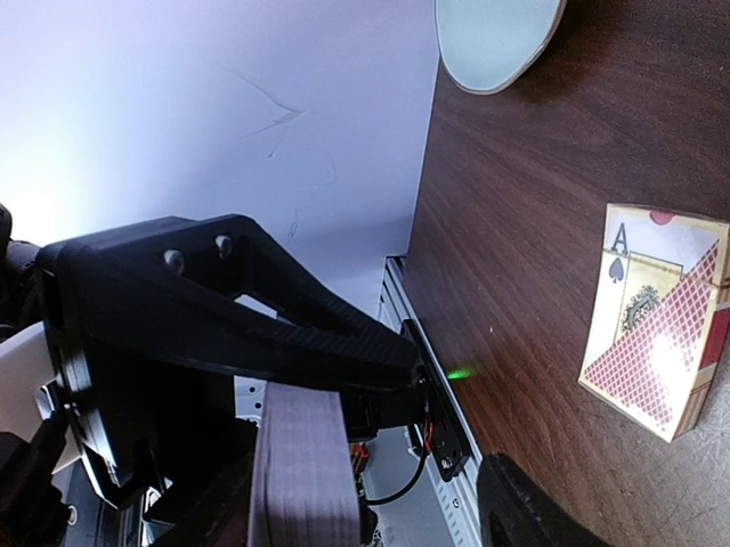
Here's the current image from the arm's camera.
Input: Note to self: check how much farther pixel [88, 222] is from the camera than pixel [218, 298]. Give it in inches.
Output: 13.9
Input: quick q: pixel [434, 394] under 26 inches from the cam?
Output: Yes.
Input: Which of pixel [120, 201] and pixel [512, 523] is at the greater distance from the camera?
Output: pixel [120, 201]
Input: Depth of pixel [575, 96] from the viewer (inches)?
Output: 7.4
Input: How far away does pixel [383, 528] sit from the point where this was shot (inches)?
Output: 25.0
